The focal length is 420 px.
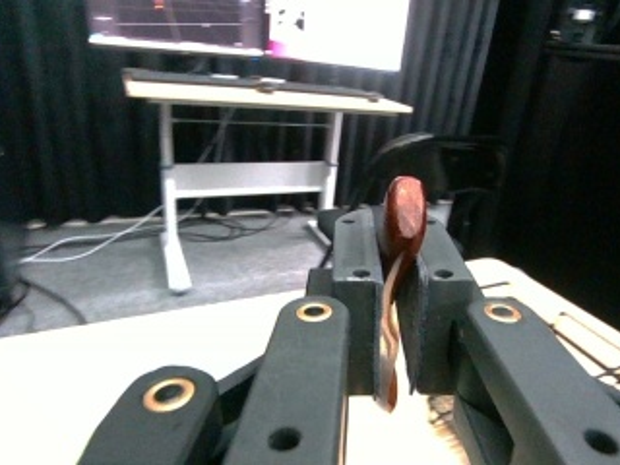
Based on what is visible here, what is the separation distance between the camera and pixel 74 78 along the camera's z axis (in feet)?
5.79

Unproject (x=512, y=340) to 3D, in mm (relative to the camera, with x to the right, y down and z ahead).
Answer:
(32, 17, 63)

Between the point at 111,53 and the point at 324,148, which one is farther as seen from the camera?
the point at 324,148

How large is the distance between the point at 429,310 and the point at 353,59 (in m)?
1.93

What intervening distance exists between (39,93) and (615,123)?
6.792 ft

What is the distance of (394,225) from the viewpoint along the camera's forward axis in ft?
0.29

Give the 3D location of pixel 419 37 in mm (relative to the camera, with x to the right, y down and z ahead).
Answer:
(582, -1032, 2179)

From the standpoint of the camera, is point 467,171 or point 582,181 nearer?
point 467,171

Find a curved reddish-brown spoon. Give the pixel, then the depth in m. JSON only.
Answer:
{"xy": [405, 216], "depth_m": 0.087}

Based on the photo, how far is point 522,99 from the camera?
133.0 centimetres

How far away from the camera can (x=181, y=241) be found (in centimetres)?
201.9

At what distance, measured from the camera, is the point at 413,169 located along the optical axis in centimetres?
97.4

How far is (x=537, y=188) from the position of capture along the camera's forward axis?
4.814 ft

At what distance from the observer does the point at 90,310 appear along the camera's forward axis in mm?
1498

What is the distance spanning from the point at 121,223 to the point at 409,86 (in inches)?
65.07

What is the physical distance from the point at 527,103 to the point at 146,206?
1711 millimetres

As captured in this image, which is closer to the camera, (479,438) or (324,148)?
(479,438)

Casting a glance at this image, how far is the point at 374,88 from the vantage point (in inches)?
86.02
